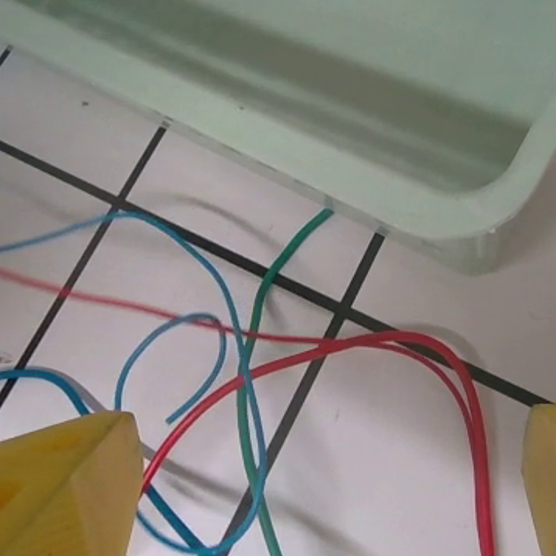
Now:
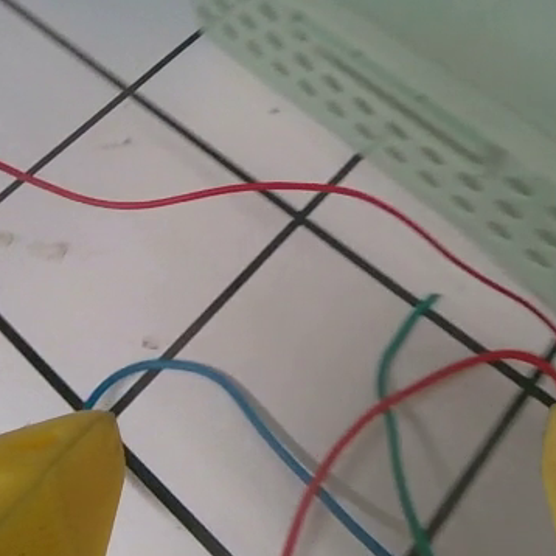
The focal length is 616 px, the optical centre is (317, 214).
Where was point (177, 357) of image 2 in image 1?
[28, 366]
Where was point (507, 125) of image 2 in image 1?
[151, 82]
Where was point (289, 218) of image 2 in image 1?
[107, 207]
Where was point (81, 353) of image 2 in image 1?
out of view
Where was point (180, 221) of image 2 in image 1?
[15, 237]
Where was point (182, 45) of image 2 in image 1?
out of view
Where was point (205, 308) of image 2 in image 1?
[45, 313]
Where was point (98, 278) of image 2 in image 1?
out of view
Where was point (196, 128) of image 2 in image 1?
[18, 143]
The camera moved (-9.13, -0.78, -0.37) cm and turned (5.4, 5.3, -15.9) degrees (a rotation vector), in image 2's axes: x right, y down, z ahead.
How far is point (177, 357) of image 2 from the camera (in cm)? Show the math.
Same point in image 1: (28, 366)
Lens distortion: small
With the camera's turn undone = (28, 366) rotated by (-5.4, -5.3, 15.9) degrees = (-94, 337)
Shift in x = -94 - 177 = -271 px
Pixels from centre = -94 - 317 = -411 px
Depth = (focal length * move right - pixels from centre * move ahead) / shift = (616 * (-9.13) - (-411) * (-0.37)) / (-271) = (-5624.08 - 152.07) / (-271) = -5776.15 / (-271) = 21.3 cm
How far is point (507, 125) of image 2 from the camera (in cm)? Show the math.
Same point in image 1: (151, 82)
Lens distortion: small
With the camera's turn undone = (151, 82) rotated by (-5.4, -5.3, 15.9) degrees = (128, 90)
Shift in x = 128 - 507 = -379 px
Pixels from centre = 128 - 317 = -189 px
Depth = (focal length * move right - pixels from centre * move ahead) / shift = (616 * (-9.13) - (-189) * (-0.37)) / (-379) = (-5624.08 - 69.93) / (-379) = -5694.01 / (-379) = 15.0 cm
